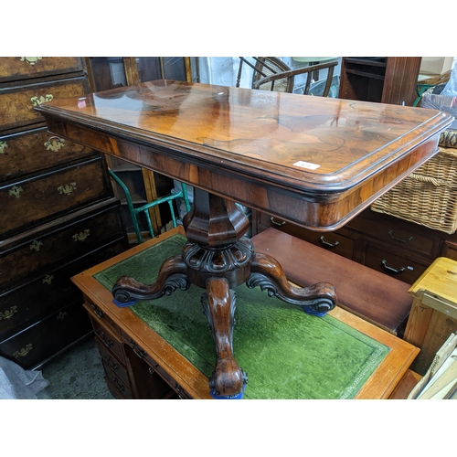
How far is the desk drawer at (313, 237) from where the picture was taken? 2.27 m.
